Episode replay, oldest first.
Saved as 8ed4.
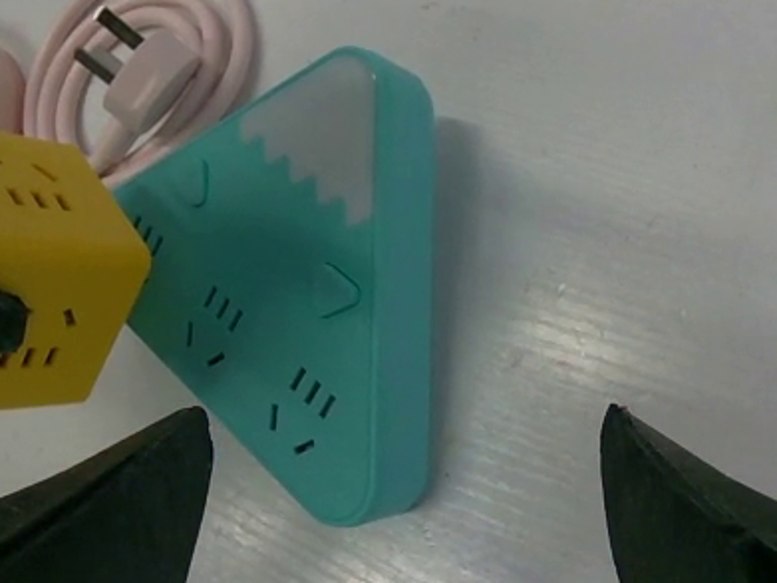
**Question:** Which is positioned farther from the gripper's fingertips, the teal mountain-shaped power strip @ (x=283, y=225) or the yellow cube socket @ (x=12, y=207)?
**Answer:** the yellow cube socket

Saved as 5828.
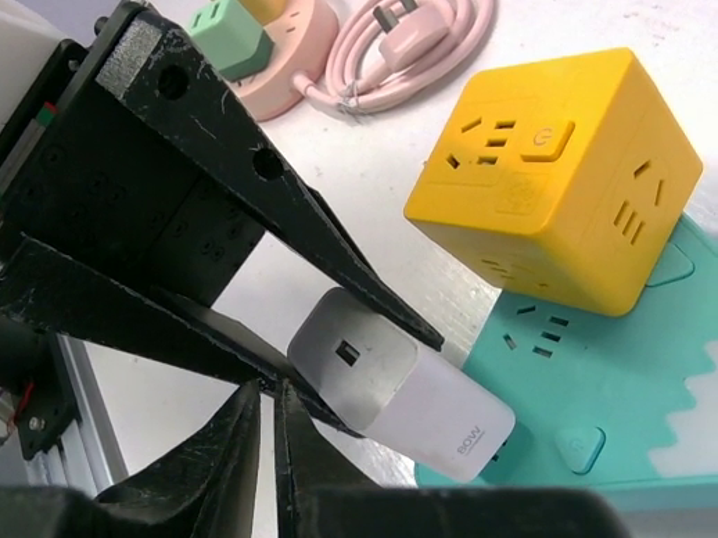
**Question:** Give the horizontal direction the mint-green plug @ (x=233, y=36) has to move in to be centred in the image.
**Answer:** right

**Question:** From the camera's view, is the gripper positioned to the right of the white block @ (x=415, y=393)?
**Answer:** no

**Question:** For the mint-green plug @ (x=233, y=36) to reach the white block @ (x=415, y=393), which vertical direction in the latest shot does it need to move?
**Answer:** down

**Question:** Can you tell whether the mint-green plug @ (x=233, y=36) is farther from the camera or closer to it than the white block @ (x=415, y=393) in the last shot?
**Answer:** farther

